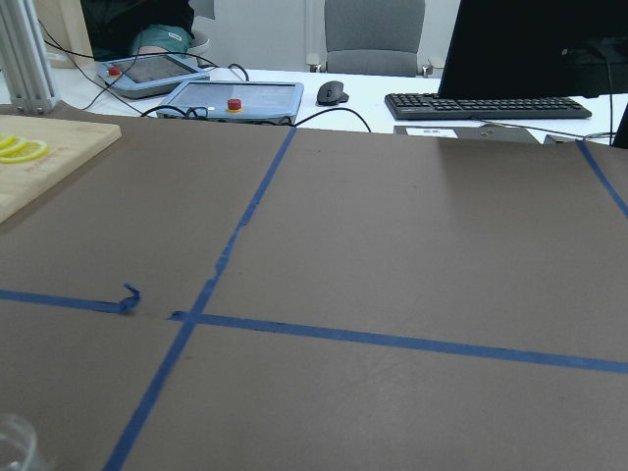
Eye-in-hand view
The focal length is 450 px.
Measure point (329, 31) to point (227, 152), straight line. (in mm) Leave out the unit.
1647

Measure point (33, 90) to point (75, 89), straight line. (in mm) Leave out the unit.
540

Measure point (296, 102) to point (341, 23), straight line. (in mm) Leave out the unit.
1218

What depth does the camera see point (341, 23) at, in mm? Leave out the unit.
2010

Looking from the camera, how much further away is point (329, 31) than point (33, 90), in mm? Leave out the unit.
1362

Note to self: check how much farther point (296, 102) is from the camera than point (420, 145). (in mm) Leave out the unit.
362

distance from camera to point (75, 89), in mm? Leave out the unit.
1147

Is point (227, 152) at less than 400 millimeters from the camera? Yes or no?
No

